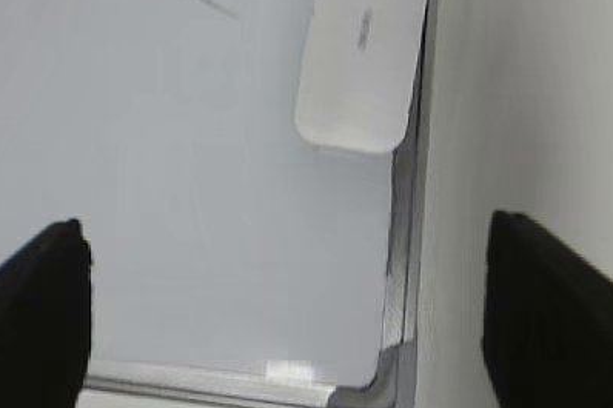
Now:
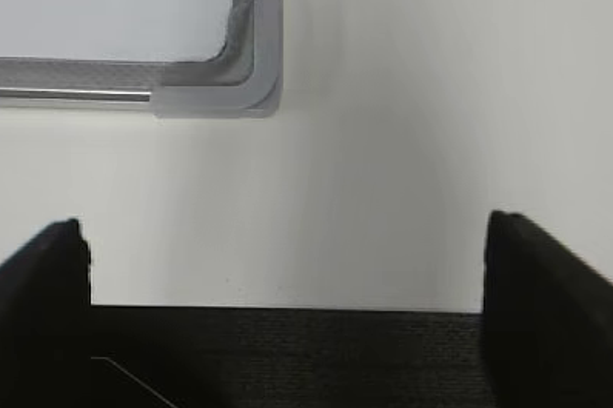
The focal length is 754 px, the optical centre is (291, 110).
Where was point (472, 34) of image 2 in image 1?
hidden
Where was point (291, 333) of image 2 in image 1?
hidden
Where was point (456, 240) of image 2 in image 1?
out of view
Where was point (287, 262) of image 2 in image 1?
out of view
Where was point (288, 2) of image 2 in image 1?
[422, 340]
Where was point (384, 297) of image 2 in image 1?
out of view
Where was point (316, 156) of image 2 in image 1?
out of view
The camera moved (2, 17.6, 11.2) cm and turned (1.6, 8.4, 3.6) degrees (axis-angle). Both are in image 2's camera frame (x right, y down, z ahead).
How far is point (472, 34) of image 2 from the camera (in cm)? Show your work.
In image 1: hidden, so can't triangulate
Depth by eye: about 29.9 cm
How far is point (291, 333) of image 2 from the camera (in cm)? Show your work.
In image 1: hidden, so can't triangulate
Depth by eye: about 106.4 cm
